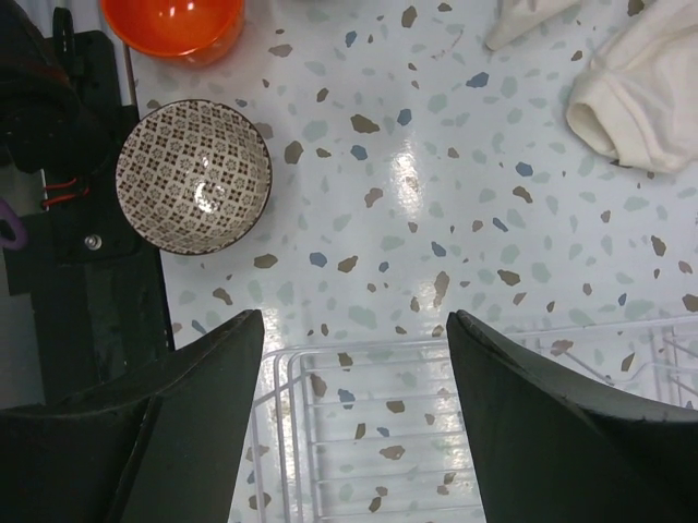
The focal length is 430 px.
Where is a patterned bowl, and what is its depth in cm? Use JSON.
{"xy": [194, 162], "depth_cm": 36.3}
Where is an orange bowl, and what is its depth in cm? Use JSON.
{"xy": [190, 33], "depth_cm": 36.9}
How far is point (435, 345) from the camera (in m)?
0.368
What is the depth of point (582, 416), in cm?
6.2
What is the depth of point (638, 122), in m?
0.347
